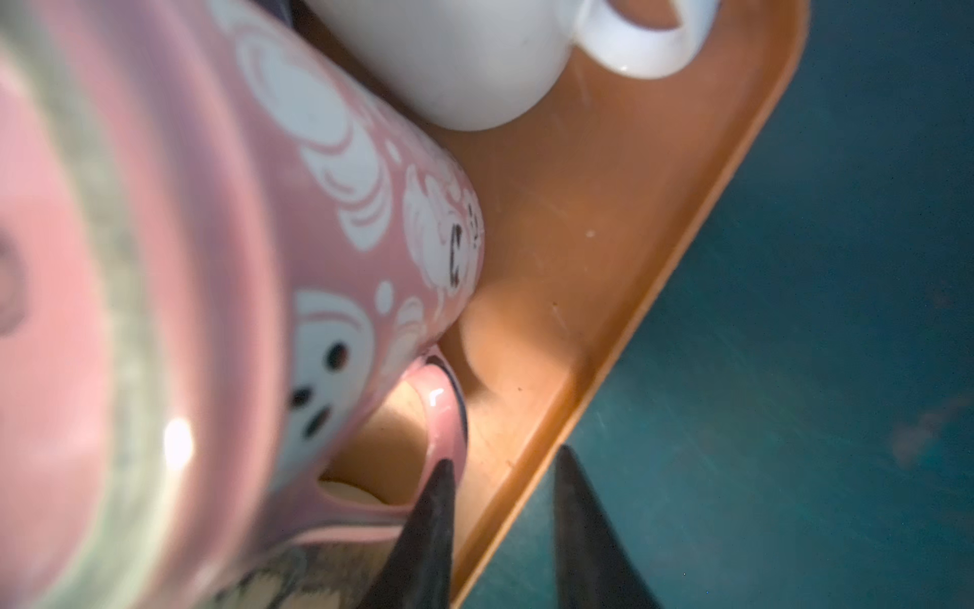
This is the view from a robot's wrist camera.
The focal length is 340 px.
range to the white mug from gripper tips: 10 cm
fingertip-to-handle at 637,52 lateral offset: right by 5 cm
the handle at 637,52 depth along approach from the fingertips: 7 cm
